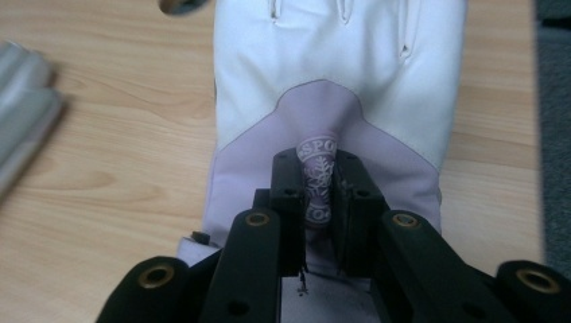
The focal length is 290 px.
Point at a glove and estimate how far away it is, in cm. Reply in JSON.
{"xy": [338, 70], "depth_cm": 9.0}
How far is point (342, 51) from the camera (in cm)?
9.0
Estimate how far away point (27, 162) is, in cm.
19.2
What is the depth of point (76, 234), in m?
0.168
